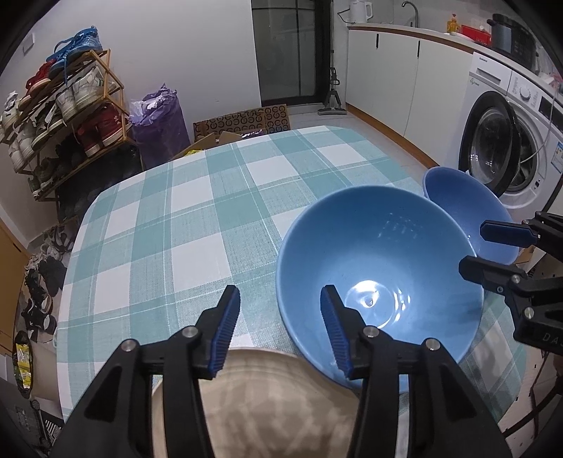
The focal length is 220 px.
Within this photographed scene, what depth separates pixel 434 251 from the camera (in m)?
0.171

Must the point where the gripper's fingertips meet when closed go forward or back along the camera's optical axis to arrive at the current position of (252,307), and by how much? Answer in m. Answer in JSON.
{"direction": "forward", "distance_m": 0.093}

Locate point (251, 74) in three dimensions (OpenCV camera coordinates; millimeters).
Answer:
(-140, -777, 841)

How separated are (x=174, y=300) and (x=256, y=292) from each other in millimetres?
102

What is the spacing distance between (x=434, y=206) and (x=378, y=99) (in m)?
1.625

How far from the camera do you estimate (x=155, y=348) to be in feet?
0.218

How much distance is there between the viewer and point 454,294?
14.1 cm

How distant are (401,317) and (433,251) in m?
0.075

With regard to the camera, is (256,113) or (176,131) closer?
(176,131)

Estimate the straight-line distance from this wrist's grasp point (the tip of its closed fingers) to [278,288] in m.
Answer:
0.006

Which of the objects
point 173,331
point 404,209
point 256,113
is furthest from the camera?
point 256,113

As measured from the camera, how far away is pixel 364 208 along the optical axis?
19.3cm

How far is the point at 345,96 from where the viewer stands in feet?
5.400

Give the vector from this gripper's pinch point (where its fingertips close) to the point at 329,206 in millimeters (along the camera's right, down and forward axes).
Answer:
(44, -58, 54)

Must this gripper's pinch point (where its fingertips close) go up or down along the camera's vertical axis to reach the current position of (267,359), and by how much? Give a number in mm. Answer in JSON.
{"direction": "down", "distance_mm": 69}

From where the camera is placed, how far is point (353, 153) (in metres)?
0.410

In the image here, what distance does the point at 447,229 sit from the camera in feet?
0.502

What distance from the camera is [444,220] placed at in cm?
15.4

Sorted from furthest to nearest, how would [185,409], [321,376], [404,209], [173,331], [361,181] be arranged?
[361,181] > [173,331] > [404,209] > [321,376] > [185,409]

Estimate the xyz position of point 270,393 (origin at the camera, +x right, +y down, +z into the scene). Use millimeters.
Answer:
(-8, 140, 152)

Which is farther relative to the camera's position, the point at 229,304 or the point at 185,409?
the point at 229,304

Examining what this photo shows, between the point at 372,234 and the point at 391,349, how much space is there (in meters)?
0.158

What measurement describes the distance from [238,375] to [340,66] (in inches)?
81.81

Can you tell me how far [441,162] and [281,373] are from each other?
138.9 cm

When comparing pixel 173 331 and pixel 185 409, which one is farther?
pixel 173 331

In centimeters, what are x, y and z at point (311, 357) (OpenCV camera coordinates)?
(1.8, 7.1, 10.8)

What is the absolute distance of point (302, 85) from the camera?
5.020 ft
